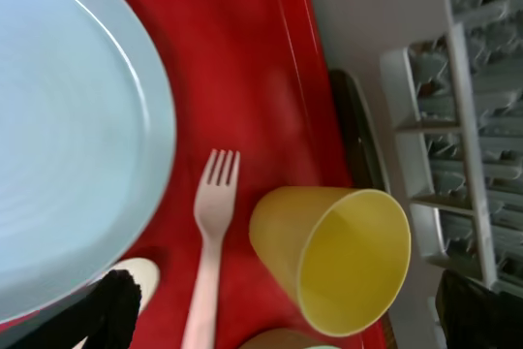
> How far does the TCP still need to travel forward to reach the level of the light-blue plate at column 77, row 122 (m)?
0.08
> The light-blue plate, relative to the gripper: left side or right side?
left
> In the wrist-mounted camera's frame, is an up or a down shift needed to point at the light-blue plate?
up
